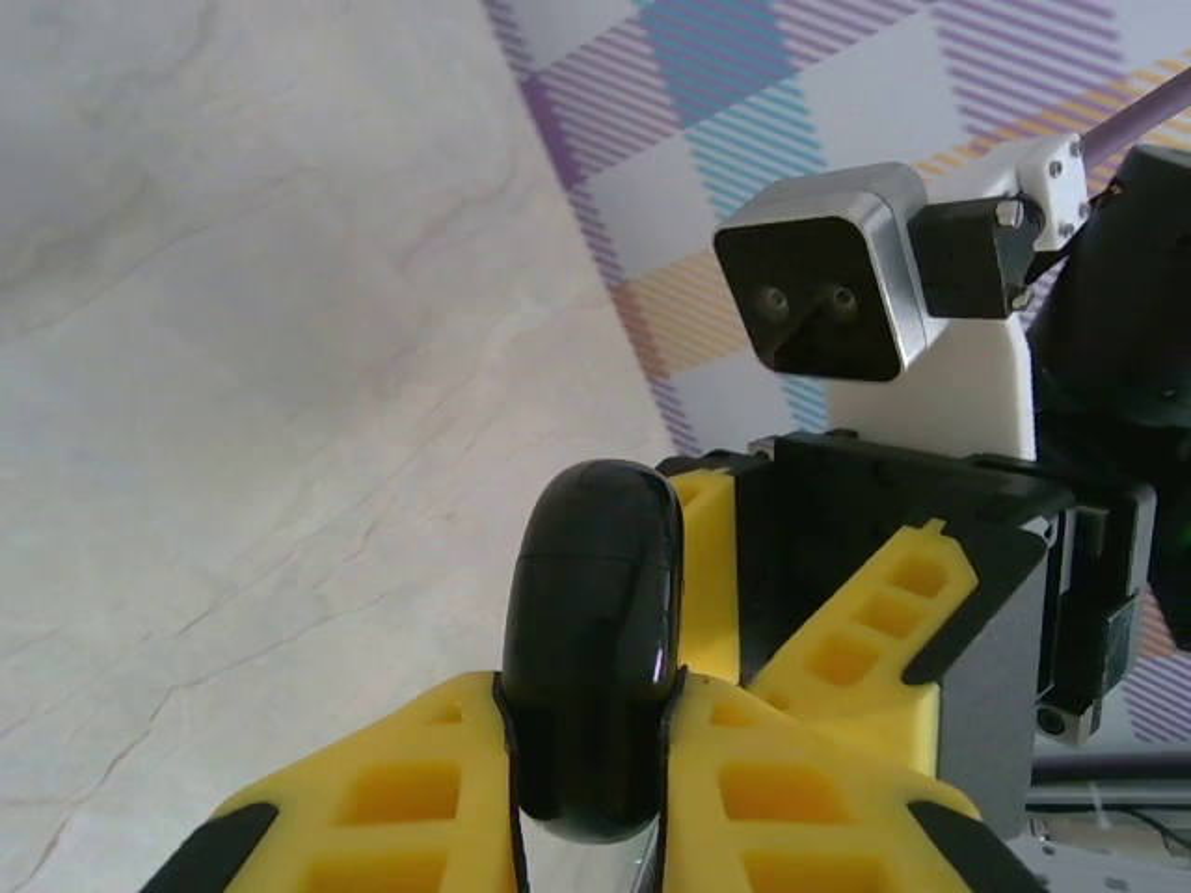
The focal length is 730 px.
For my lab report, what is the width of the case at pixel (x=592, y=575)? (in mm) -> It's about 20 mm across.
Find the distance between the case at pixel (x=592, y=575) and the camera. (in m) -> The camera is 0.081 m from the case at pixel (x=592, y=575).
